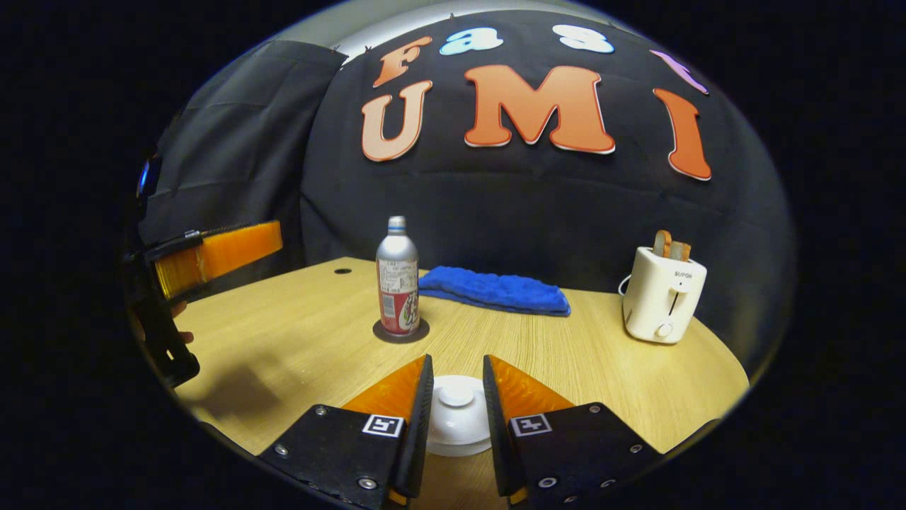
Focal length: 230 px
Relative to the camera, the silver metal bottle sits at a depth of 0.29 m.
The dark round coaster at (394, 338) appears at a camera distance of 0.33 m.
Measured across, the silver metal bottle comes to 0.06 m.
